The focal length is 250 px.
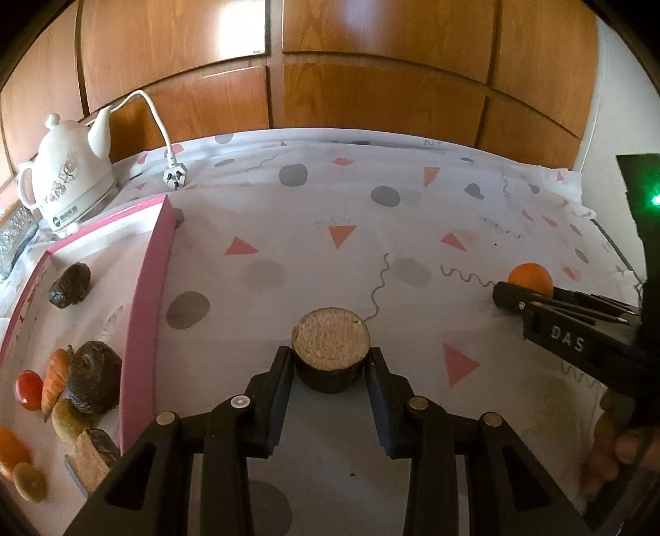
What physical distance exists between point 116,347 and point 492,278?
274 mm

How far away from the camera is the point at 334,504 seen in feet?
0.246

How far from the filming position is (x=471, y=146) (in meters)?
0.374

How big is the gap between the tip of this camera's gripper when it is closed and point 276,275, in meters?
0.062

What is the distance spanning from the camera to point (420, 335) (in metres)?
0.136

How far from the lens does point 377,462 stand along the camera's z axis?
8.8 centimetres

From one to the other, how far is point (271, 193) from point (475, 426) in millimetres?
238

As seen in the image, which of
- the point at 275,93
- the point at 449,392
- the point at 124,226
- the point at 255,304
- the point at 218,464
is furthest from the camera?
the point at 275,93

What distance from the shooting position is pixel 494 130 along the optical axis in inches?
13.42

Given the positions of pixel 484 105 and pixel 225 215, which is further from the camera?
pixel 484 105

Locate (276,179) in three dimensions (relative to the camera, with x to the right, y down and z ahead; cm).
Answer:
(-5.3, -11.3, 24.3)

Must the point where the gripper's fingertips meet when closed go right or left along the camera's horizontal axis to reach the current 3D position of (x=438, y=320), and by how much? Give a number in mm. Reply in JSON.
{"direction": "right", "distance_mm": 68}

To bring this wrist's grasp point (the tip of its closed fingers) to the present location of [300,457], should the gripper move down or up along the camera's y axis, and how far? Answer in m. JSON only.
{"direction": "down", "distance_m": 0.037}

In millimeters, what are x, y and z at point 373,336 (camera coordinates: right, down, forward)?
(25, 27, 135)

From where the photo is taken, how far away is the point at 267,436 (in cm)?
6.6

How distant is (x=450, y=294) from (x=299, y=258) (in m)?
0.109

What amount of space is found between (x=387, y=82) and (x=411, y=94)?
0.152ft

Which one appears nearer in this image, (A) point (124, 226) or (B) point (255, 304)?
(B) point (255, 304)

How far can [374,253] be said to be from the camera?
0.185 m

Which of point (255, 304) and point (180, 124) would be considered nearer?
point (255, 304)

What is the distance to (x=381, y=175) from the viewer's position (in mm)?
255

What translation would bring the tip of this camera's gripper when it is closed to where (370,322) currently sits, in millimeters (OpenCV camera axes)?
(25, -15, 10)

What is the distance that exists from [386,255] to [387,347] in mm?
79

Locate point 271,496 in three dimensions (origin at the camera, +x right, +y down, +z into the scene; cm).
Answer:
(-2.3, 8.6, 7.5)

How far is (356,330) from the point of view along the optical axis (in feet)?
0.358

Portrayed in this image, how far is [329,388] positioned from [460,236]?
0.612 ft

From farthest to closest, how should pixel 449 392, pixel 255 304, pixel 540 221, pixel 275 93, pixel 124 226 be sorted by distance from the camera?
1. pixel 275 93
2. pixel 540 221
3. pixel 124 226
4. pixel 255 304
5. pixel 449 392
